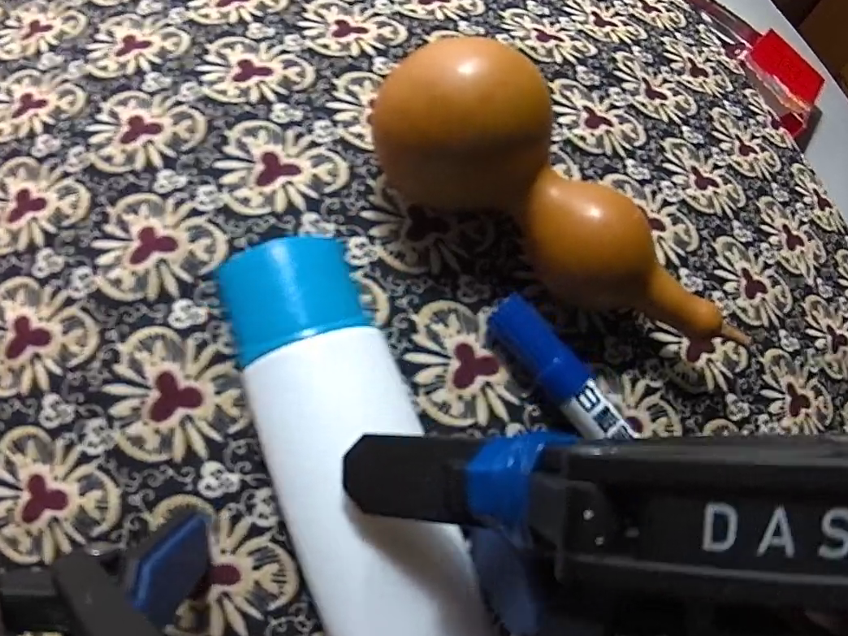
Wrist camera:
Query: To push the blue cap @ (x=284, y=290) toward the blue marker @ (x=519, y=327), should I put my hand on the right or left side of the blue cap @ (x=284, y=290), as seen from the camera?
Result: left
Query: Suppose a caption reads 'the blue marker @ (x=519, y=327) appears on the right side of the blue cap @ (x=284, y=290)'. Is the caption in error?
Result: no
